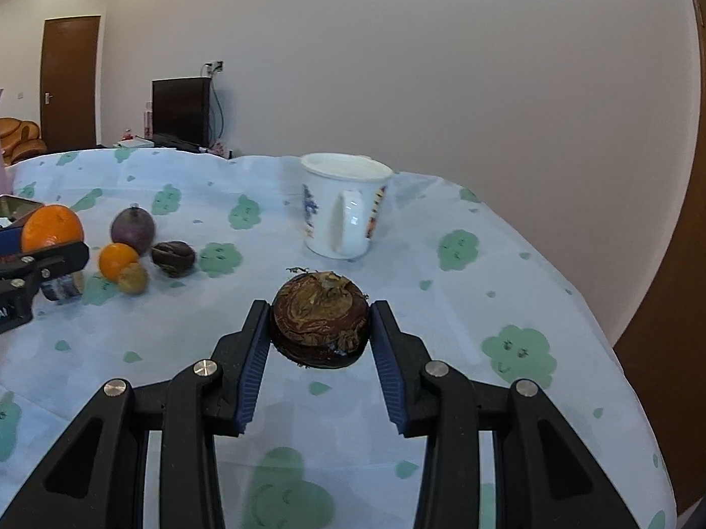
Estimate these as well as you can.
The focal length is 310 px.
Question: Give your best guess for how wide the dark brown wrinkled fruit located at (321, 324) is. (Unit: inches)
Answer: 1.4 in

Question: Next, the distance between the dark brown round fruit located at (133, 226) and the white flowered mug located at (343, 188). (Unit: inches)
Answer: 8.3 in

Question: From the camera, how far is the dark brown round fruit located at (133, 226)? (Unit: inches)
Answer: 10.6 in

